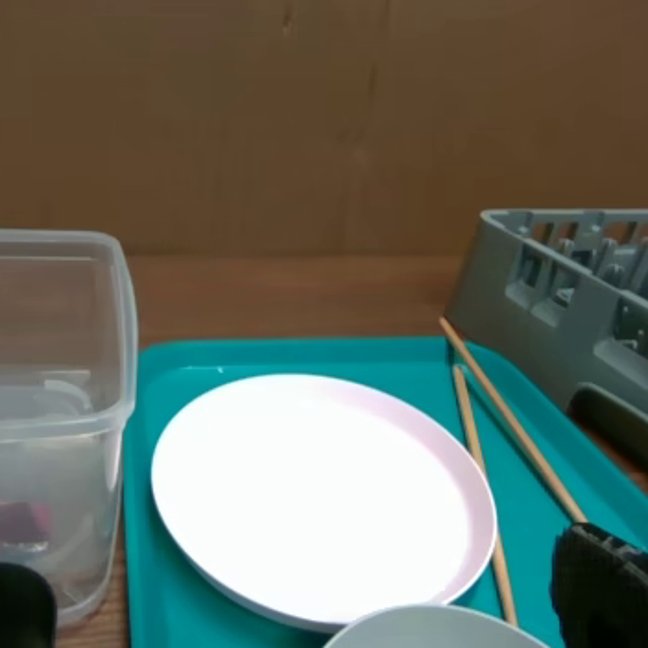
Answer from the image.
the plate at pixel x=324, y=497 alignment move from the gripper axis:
Right 1 inch, down 6 inches
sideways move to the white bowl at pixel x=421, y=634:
Right 2 inches
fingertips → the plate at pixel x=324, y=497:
10 inches
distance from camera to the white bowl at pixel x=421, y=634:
9 inches
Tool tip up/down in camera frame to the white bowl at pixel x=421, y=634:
Down
